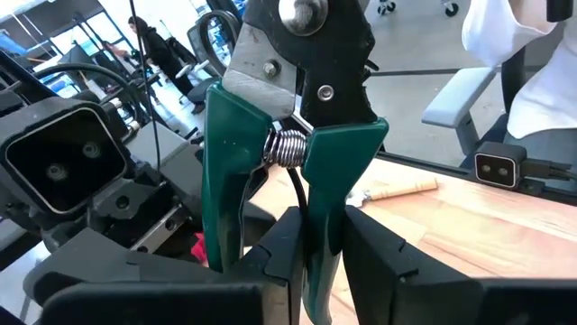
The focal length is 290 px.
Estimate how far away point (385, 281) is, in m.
0.064
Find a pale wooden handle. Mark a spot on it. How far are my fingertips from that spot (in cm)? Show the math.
Where the fingertips would meet: pixel (317, 216), depth ≈ 11.0 cm
Pale wooden handle: pixel (395, 190), depth ≈ 43.4 cm
Forward = object depth − fingertip depth = 43.4 − 11.0 = 32.4 cm
Right of the fingertips ≈ 14.5 cm
Down from the fingertips ≈ 1.8 cm
Distance = √(forward² + right² + down²) = √(32.4² + 14.5² + 1.8²) = 35.5 cm
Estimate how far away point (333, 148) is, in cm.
8.5
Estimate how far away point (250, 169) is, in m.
0.091
